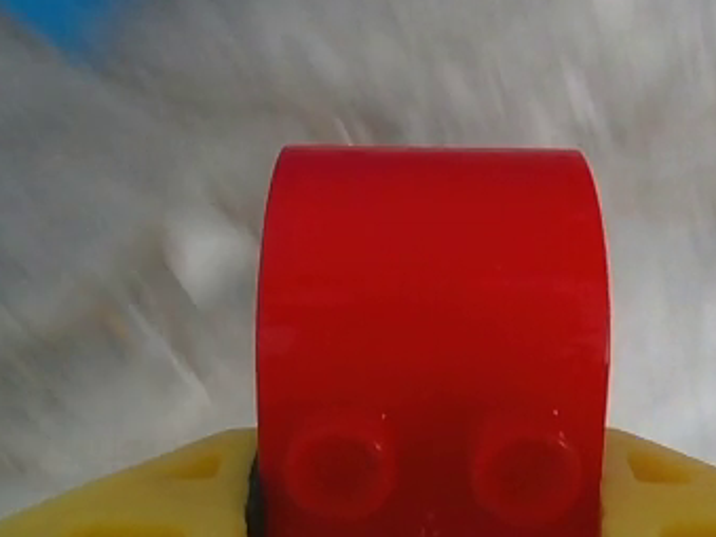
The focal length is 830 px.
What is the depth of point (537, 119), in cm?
21.9
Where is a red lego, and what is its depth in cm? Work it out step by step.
Pixel: (434, 290)
Opposite edges: (259, 410), (605, 414)
Span in pixels = sqrt((605 - 259)^2 + (414 - 410)^2) = 346 px
True span: about 3.0 cm
Distance from the camera = focal length * true span / span in pixels = 830 * 3.0 / 346 = 7.2 cm
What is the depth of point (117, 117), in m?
0.215
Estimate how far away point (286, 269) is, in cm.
7.2
